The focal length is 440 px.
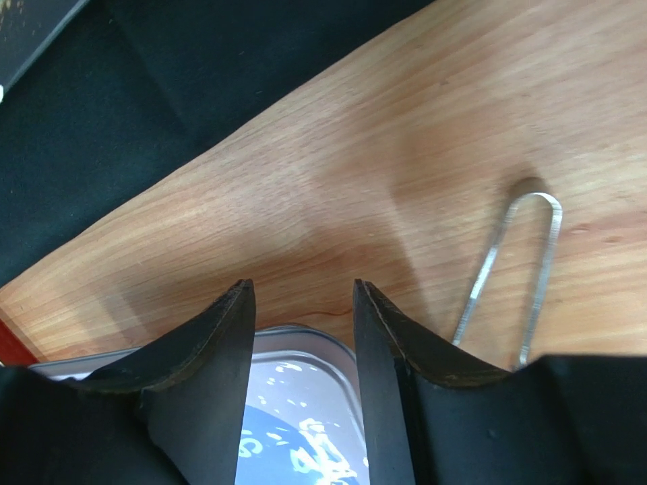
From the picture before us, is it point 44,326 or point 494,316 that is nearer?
point 494,316

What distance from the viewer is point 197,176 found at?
0.621ft

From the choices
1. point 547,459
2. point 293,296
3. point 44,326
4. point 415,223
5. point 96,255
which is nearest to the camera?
point 547,459

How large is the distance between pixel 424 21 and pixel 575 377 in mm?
130

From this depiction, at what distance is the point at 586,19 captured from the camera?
0.127 m

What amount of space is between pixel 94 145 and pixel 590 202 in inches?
7.65

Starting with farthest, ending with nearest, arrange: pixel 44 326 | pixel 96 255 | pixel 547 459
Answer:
pixel 44 326 → pixel 96 255 → pixel 547 459

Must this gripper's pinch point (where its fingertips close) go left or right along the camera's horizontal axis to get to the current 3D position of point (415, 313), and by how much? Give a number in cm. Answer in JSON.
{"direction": "right", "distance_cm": 4.9}

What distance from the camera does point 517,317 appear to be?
0.184 metres

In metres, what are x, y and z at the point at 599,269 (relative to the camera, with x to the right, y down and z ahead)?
(0.102, 0.010, 0.164)

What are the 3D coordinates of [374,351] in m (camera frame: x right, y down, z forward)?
(0.011, 0.024, 0.096)

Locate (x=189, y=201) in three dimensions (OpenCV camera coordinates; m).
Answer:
(-0.062, -0.019, 0.197)

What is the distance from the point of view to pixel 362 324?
0.115 m

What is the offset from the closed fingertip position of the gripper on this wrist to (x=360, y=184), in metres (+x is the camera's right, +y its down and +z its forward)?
(0.022, -0.039, 0.022)

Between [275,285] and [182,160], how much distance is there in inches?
2.88

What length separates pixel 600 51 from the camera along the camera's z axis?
0.130 meters

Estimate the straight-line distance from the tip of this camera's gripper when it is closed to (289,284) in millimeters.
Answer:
58

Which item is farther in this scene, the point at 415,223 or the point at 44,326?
the point at 44,326

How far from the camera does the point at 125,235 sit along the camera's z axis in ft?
0.721

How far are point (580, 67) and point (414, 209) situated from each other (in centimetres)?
6.9

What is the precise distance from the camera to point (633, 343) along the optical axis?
0.176 metres

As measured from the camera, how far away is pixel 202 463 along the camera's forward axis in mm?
76

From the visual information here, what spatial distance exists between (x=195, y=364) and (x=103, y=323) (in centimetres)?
22.0

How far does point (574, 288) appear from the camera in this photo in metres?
0.171

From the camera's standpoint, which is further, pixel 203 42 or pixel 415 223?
pixel 415 223

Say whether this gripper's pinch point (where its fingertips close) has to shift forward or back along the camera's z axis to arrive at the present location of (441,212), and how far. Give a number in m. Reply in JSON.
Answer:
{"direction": "forward", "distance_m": 0.019}
